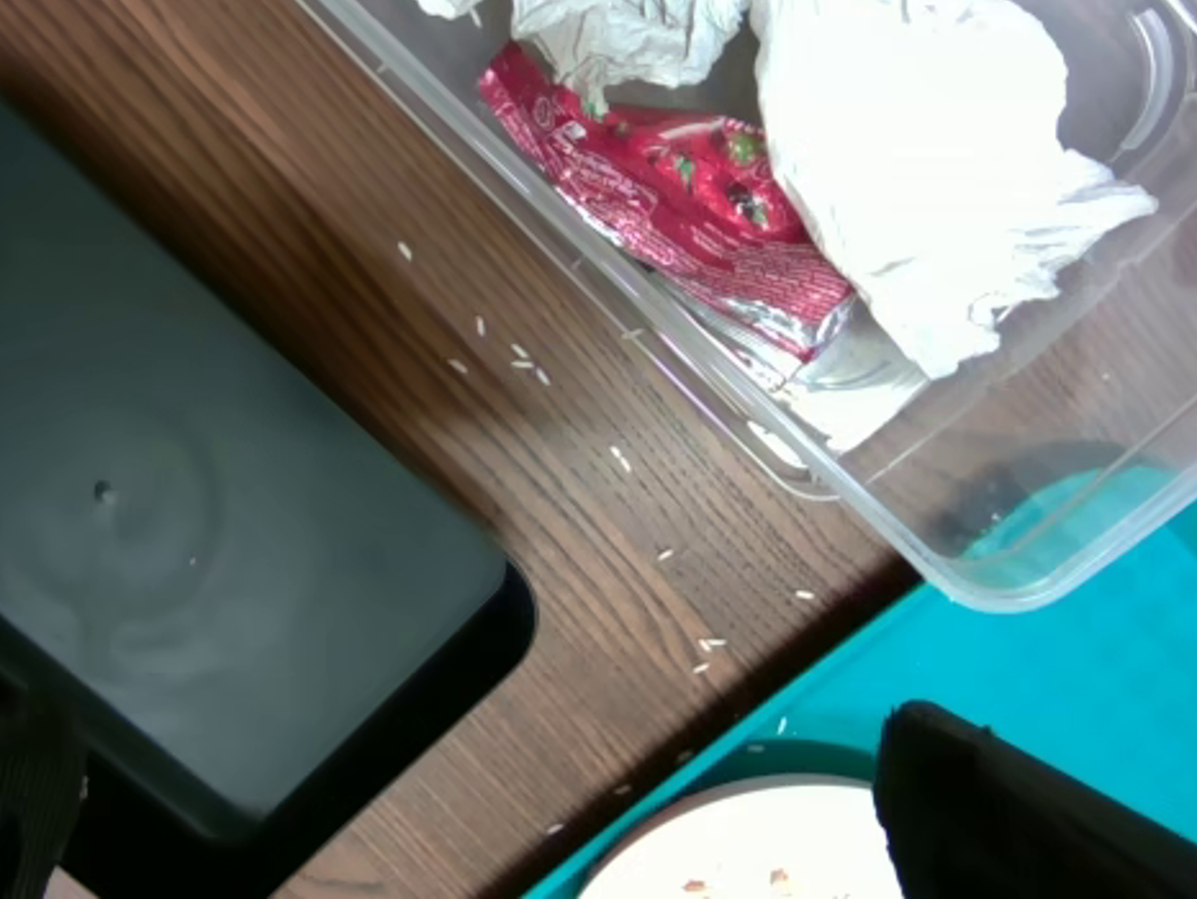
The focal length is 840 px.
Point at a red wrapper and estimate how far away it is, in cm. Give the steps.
Location: (661, 170)
Opposite edges: (499, 57), (849, 300)
Size in the image = sqrt((849 - 499)^2 + (300 - 57)^2) = 426 px
True size ≈ 12.0 cm
Depth = focal length * true size / size in the image = 840 * 12.0 / 426 = 23.7 cm
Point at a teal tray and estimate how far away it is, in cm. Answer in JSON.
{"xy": [1134, 681], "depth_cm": 29.1}
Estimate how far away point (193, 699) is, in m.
0.309
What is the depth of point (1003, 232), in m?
0.234
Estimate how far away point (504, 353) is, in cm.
27.9
